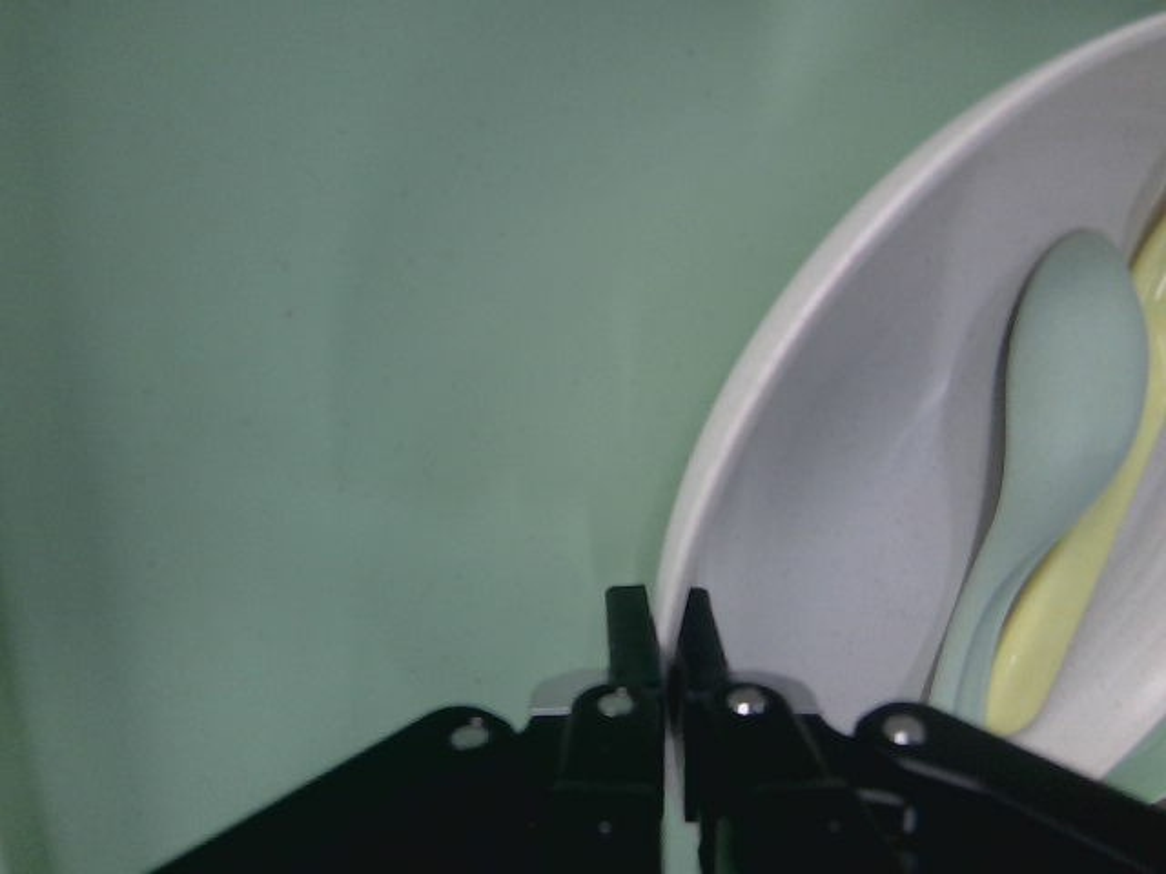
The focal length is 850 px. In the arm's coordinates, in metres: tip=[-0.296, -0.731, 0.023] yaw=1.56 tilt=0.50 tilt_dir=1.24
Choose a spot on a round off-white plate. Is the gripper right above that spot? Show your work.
Round off-white plate: at (831, 510)
Going straight down, the gripper lands at: (609, 591)
Gap right in the picture ~ 0.042 m
Gap up in the picture ~ 0.015 m
Picture right, in the arm's axes = (cos(yaw), sin(yaw)) = (cos(1.56), sin(1.56)) = (0.011, 1.000)
Picture up, in the arm's axes = (-sin(yaw), cos(yaw)) = (-1.000, 0.011)
Move = gap right * picture right + gap up * picture up = 0.042 * (0.011, 1.000) + 0.015 * (-1.000, 0.011) = (-0.015, 0.042) m
Goal = tip + move = (-0.296, -0.731) + (-0.015, 0.042) = (-0.311, -0.689) m
Length of the move = sqrt((-0.015)**2 + 0.042**2) = 0.045 m
Lined up (within 0.02 m)? 0.045 >= 0.02, so no
